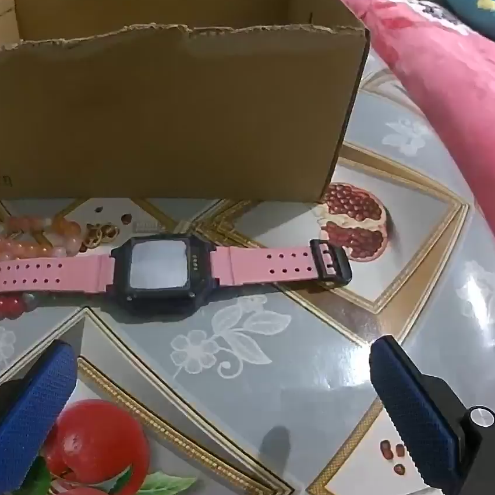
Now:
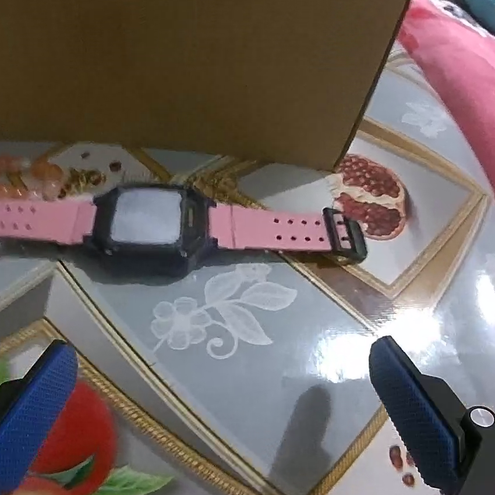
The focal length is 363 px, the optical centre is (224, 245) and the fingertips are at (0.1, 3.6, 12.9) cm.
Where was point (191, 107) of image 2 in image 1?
[187, 163]
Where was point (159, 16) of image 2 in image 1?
[149, 89]
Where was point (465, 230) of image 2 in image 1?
[444, 242]
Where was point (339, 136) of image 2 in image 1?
[321, 170]
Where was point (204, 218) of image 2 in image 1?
[206, 261]
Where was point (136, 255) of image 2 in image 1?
[152, 298]
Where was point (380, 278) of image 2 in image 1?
[364, 296]
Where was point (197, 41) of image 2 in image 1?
[185, 109]
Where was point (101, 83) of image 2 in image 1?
[107, 150]
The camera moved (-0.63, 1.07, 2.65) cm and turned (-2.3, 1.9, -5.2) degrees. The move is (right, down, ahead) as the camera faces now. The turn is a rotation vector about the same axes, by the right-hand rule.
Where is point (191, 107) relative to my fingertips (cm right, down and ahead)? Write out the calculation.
Same point in image 1: (187, 163)
Lens distortion: too large to triangulate
Estimated depth: about 15.7 cm
Right of the camera: about -1.5 cm
Down from the camera: about -6.3 cm
Offset = (right, down, depth) - fingertips = (-1.5, -6.3, 15.7) - (0.1, 3.6, 12.9) = (-1.6, -9.9, 2.8) cm
Between the fingers? no
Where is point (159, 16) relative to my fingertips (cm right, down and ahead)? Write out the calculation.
Same point in image 1: (149, 89)
Lens distortion: too large to triangulate
Estimated depth: about 11.6 cm
Right of the camera: about -2.5 cm
Down from the camera: about -8.7 cm
Offset = (right, down, depth) - fingertips = (-2.5, -8.7, 11.6) - (0.1, 3.6, 12.9) = (-2.6, -12.3, -1.3) cm
Between the fingers? no
